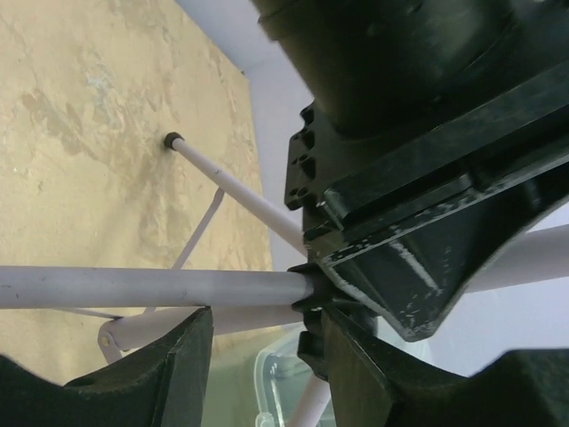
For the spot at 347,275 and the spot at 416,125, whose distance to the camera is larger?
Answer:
spot at 347,275
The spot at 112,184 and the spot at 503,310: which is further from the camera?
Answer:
spot at 503,310
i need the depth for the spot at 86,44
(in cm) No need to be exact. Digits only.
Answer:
36
